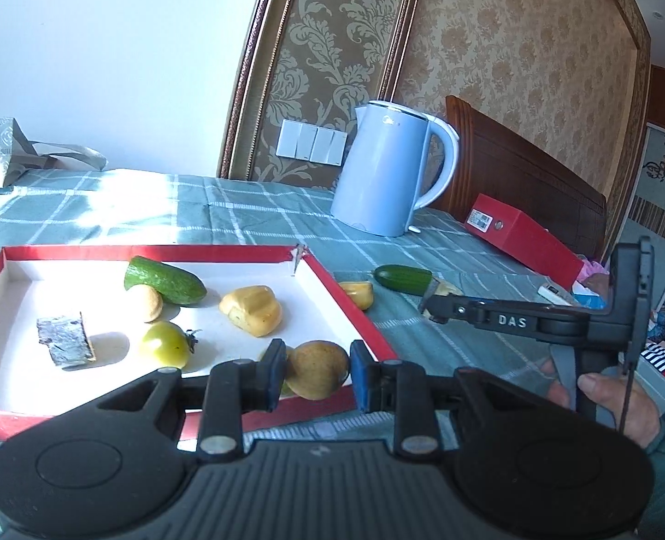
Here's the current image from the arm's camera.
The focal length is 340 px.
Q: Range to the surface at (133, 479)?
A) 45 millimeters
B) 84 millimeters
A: A)
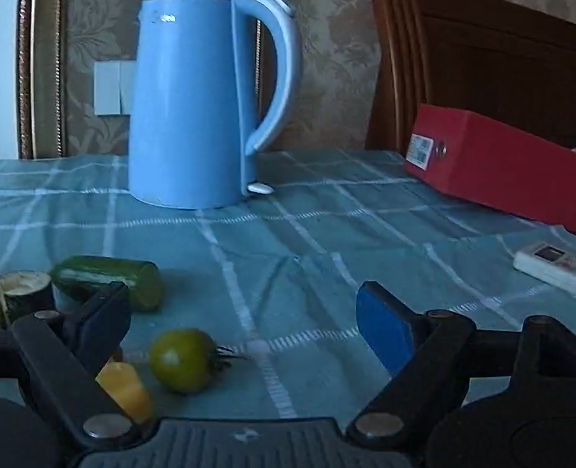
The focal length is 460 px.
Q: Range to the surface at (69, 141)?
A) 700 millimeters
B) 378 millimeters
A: A)
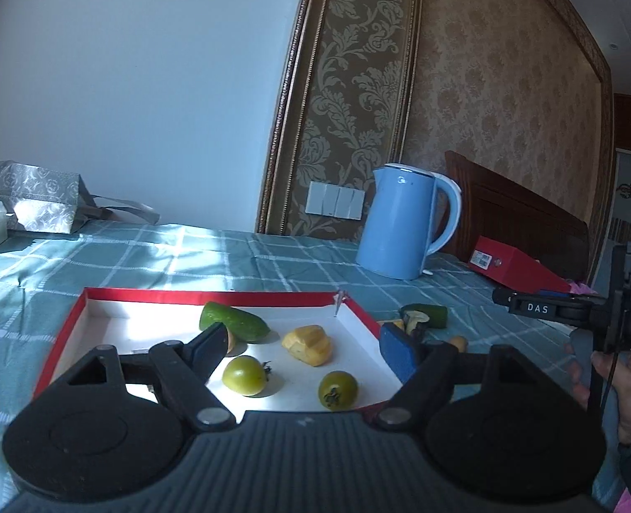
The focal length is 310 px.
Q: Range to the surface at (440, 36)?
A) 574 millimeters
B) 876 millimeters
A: B)
